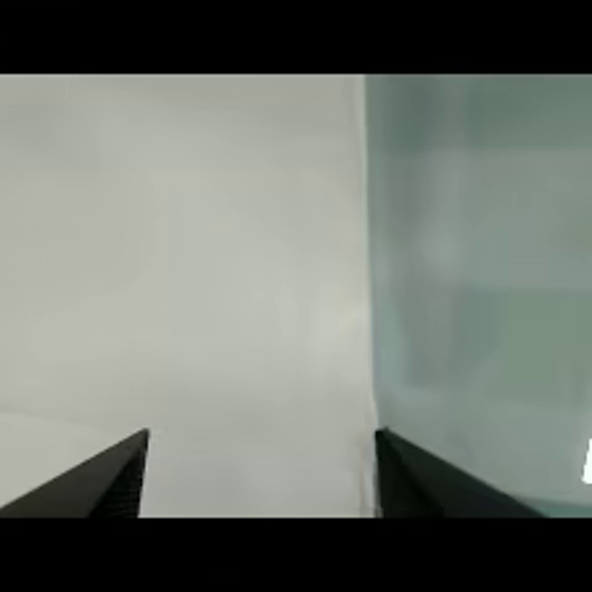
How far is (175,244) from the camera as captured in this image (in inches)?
9.03

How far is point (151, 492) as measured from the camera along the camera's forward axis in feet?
1.038

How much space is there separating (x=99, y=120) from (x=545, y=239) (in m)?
0.154

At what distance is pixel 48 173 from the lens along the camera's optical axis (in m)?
0.234

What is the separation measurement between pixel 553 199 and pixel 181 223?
12.3 centimetres

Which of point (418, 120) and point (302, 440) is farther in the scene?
point (302, 440)

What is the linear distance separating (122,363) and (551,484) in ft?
0.597

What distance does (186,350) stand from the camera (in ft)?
0.842

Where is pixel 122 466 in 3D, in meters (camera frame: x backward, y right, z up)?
(-0.165, -0.037, -0.038)

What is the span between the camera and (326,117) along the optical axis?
18.8 cm

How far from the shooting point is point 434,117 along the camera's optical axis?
0.579 feet

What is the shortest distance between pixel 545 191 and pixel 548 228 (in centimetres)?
1.1

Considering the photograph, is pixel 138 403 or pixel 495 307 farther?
pixel 138 403

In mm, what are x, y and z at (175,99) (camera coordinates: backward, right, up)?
(-202, -27, 77)

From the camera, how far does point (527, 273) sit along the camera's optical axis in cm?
18.6

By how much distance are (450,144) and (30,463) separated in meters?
0.281

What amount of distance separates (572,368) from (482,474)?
5.8cm

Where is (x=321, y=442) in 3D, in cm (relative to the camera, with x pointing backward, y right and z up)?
(-25.5, 2.7, -4.8)

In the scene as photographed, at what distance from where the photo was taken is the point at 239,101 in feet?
0.639

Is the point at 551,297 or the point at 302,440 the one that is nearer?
the point at 551,297

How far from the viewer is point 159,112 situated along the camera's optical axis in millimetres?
205
